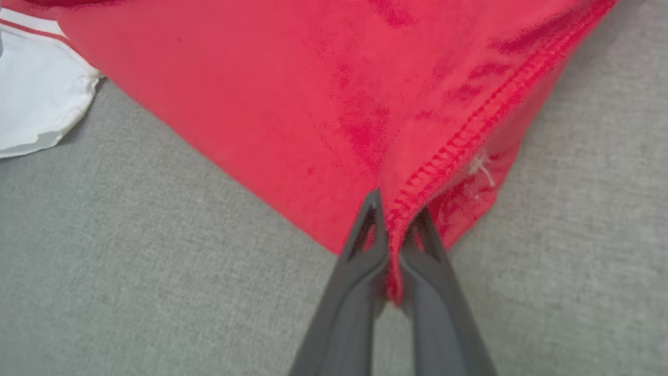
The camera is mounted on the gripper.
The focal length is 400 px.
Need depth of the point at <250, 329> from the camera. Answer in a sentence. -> Measured from the camera, the point at <250, 329> is 14.4 cm away.
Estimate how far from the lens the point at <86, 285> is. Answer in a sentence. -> In this image, the depth of the point at <86, 285> is roughly 19.1 cm.
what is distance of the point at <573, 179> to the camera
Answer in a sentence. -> Seen from the camera, the point at <573, 179> lies at a depth of 11.3 cm.
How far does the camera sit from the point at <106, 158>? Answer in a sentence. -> The scene depth at the point at <106, 158> is 21.8 cm.
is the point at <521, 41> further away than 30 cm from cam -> no
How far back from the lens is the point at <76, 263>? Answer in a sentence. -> The distance between the lens and the point at <76, 263> is 19.9 cm.
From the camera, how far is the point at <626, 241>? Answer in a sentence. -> In camera coordinates, the point at <626, 241> has a depth of 10.0 cm.
